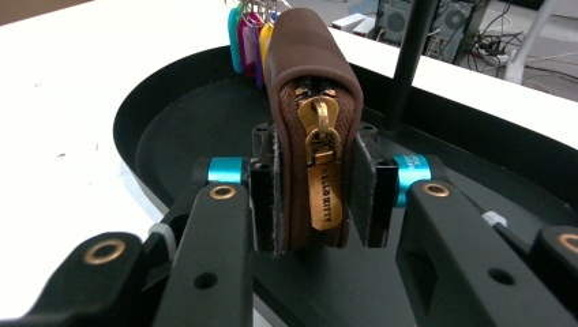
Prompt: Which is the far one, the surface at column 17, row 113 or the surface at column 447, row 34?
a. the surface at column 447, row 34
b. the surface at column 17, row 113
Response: a.

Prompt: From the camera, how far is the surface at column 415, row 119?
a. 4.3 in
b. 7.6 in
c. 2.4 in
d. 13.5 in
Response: b.

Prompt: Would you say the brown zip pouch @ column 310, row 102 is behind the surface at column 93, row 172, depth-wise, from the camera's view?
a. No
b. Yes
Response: a.

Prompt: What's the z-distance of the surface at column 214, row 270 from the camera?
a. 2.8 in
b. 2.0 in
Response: b.

